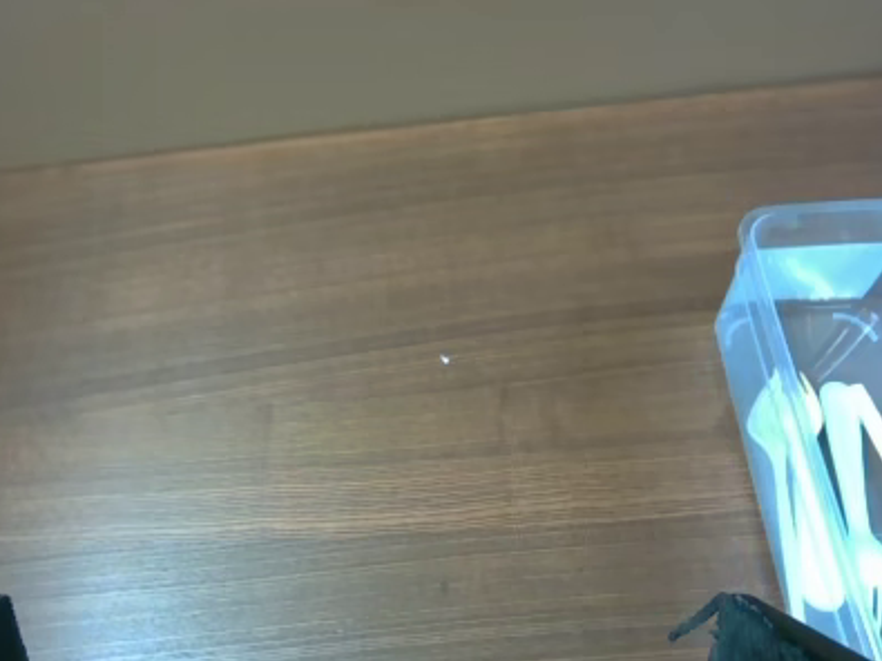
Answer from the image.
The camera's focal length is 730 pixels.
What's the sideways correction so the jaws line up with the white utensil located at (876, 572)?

Looks like 29.3 cm to the right.

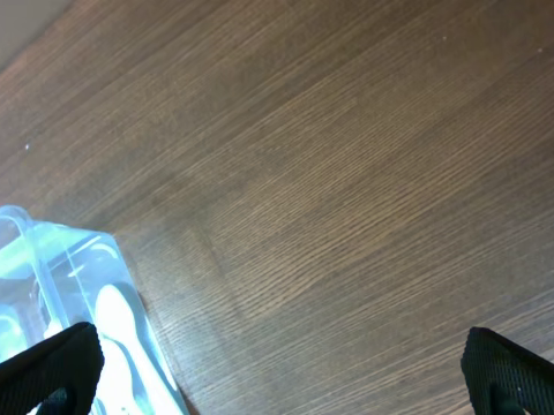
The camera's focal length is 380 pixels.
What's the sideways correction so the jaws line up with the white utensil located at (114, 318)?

Looks like 14.7 cm to the left.

